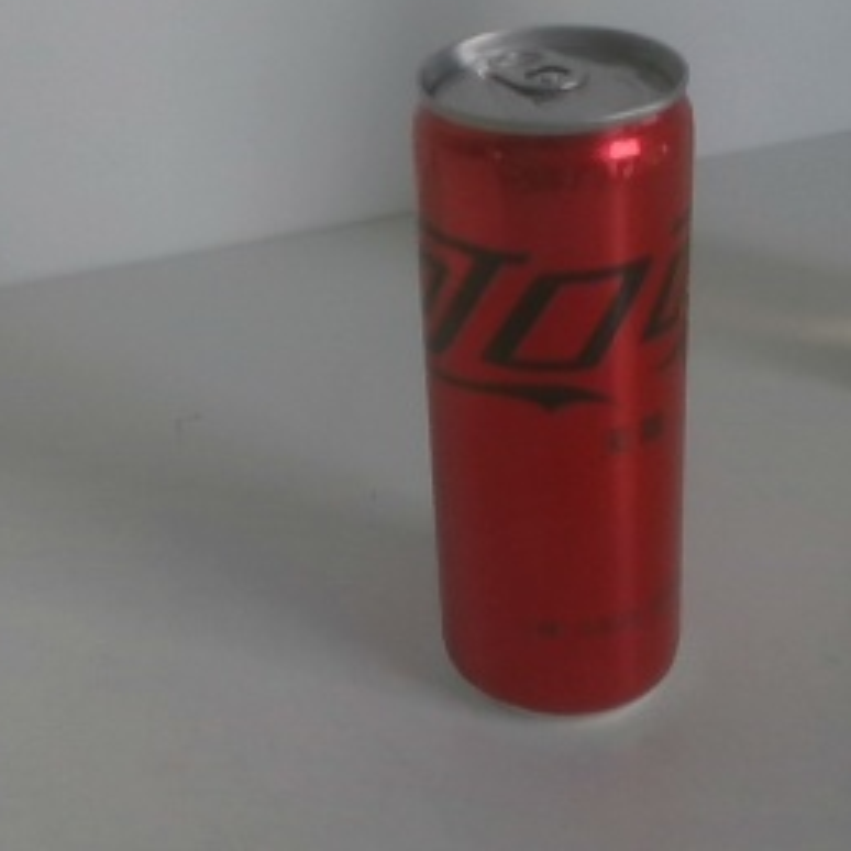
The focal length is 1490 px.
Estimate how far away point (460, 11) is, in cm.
57.6
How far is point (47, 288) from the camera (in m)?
0.568
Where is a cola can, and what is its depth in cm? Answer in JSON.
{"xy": [552, 377], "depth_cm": 29.5}
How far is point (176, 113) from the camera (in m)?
0.566
